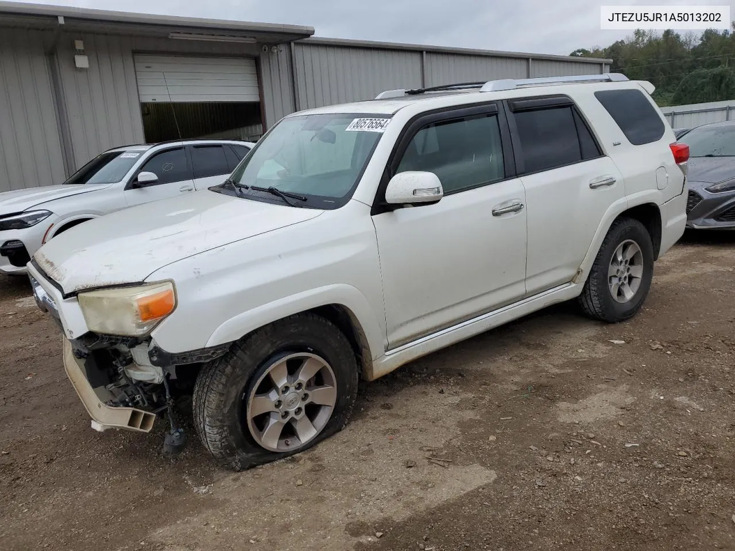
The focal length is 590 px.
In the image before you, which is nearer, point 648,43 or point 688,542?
point 688,542

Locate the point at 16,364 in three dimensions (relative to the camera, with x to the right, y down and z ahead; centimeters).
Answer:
(-289, 74, 482)

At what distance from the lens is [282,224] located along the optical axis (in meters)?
3.06

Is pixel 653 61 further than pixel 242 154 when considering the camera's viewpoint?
Yes

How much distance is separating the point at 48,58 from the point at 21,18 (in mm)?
1121

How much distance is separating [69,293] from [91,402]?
1.95 ft

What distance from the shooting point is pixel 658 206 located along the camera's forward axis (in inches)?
192

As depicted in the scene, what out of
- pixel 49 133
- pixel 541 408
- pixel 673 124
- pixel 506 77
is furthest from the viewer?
pixel 673 124

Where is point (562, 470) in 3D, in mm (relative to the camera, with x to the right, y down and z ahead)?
(977, 980, 2934)

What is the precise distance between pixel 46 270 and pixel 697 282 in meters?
6.02

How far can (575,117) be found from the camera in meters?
4.48

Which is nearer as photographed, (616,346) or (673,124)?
(616,346)

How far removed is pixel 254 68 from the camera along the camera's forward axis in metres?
12.9

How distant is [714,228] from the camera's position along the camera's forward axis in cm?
780

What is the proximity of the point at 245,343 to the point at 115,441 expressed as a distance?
127 centimetres

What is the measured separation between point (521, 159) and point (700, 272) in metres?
3.74

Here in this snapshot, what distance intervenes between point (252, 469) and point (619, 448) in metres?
1.95

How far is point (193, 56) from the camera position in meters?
11.9

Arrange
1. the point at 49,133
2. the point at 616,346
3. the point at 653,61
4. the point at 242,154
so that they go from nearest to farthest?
the point at 616,346, the point at 242,154, the point at 49,133, the point at 653,61

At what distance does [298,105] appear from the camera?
1348 centimetres

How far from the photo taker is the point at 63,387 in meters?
4.29

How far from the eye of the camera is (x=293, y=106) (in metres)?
13.5

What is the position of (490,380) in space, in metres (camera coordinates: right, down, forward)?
(0.84, 0.72, 4.02)
